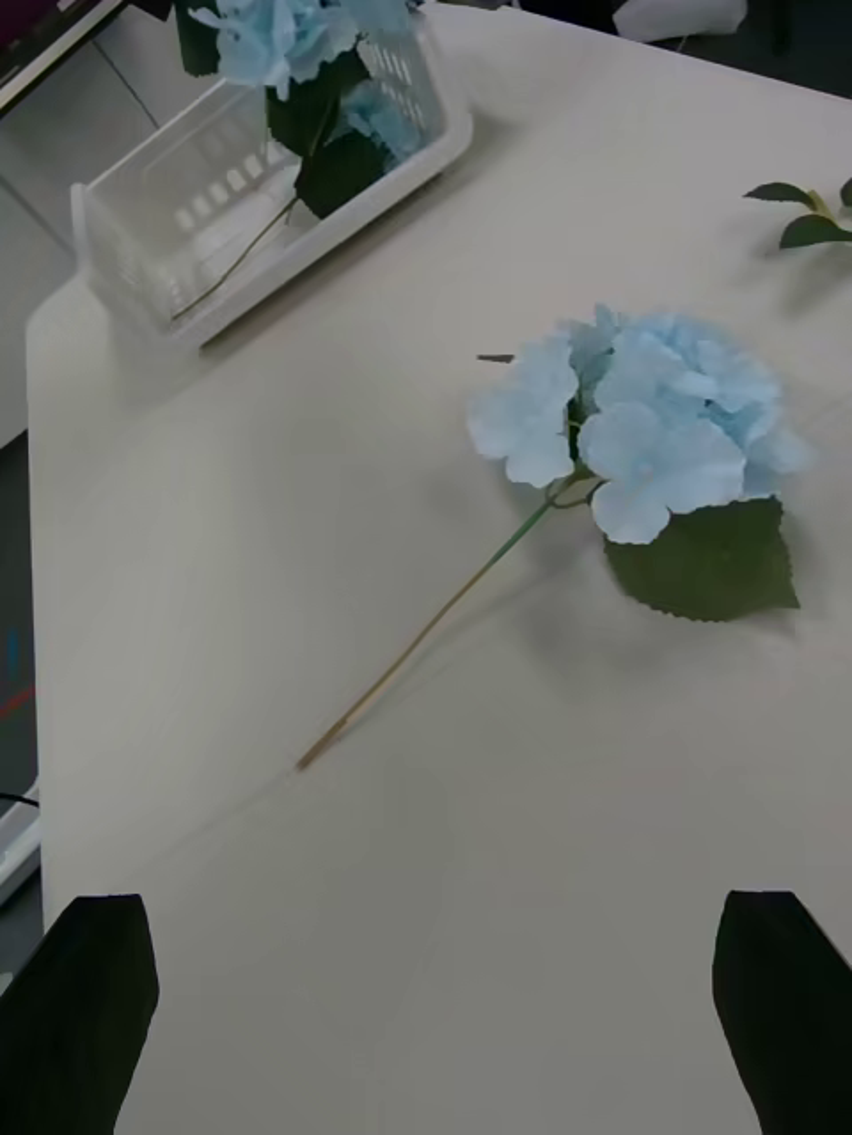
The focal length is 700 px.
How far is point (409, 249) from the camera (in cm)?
61.9
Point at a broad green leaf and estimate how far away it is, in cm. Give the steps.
Location: (744, 557)
Endpoints: (618, 581), (787, 551)
Span in pixels = sqrt((787 - 618)**2 + (581 - 551)**2) = 172 px
Physical span ~ 8.0 cm
Distance from the camera = focal length * physical span / span in pixels = 700 * 8.0 / 172 = 32.6 cm
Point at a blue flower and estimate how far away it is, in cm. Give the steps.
Location: (528, 419)
Endpoints: (517, 482), (526, 347)
Span in pixels = sqrt((526 - 517)**2 + (482 - 347)**2) = 135 px
Physical span ~ 6.5 cm
Distance from the camera = focal length * physical span / span in pixels = 700 * 6.5 / 135 = 33.7 cm
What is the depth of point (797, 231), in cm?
41.1
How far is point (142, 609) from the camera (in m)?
0.524
